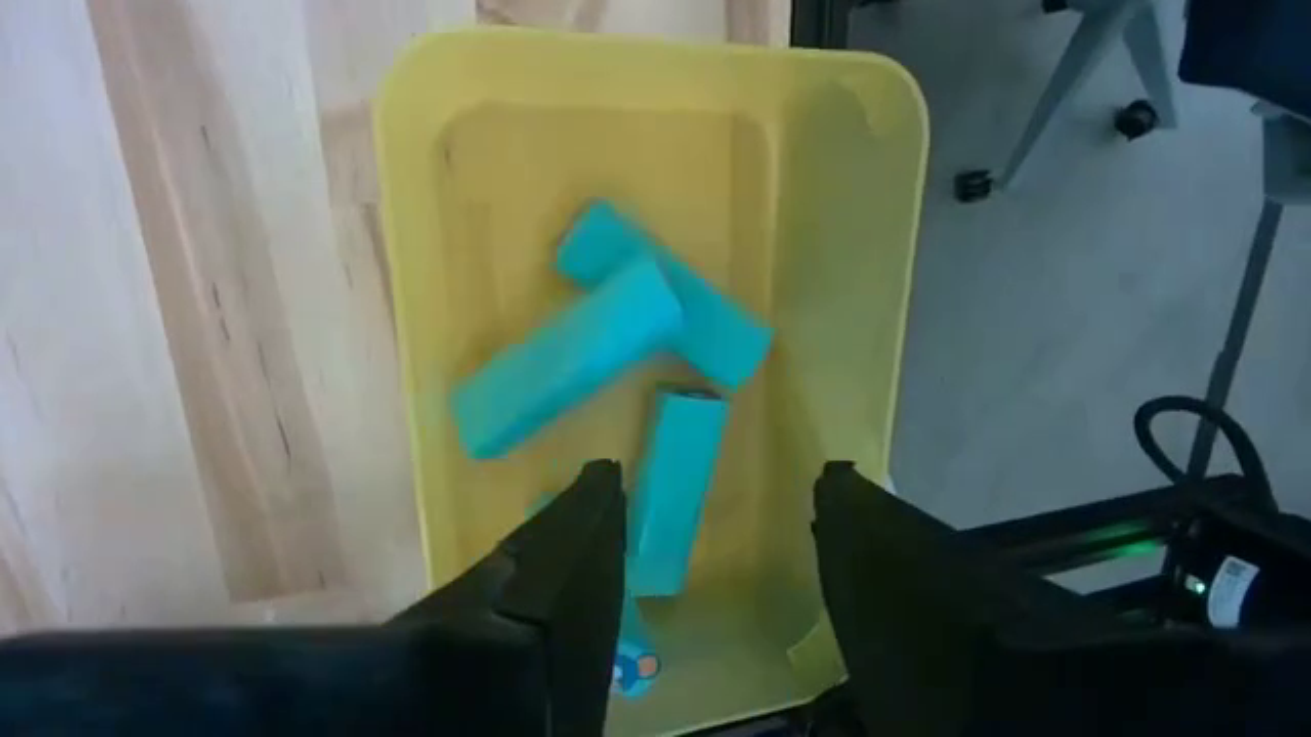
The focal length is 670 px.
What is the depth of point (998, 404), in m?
1.07
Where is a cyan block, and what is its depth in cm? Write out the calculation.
Position in the image: (617, 326)
Opposite edges: (458, 430), (670, 291)
Span in pixels = √((670 - 458)² + (430 - 291)²) = 254 px
Physical span ≈ 7.7 cm
Distance from the camera = focal length · physical span / span in pixels = 670 · 7.7 / 254 = 20.3 cm
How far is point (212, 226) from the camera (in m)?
0.18
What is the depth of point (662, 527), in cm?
23.6
